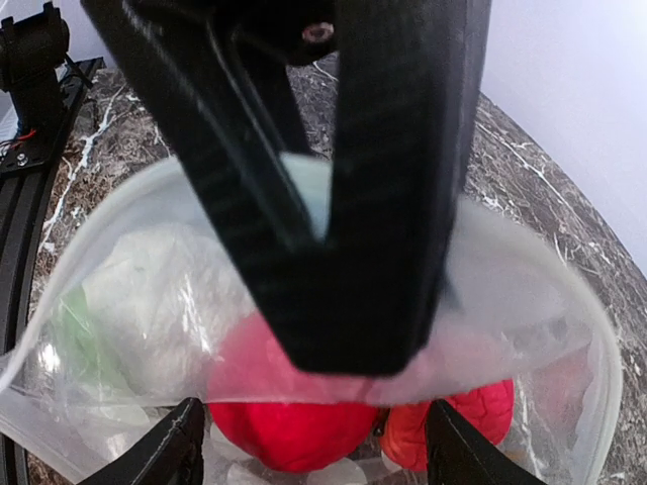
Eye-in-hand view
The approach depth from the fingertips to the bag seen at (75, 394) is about five centimetres.
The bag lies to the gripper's left.
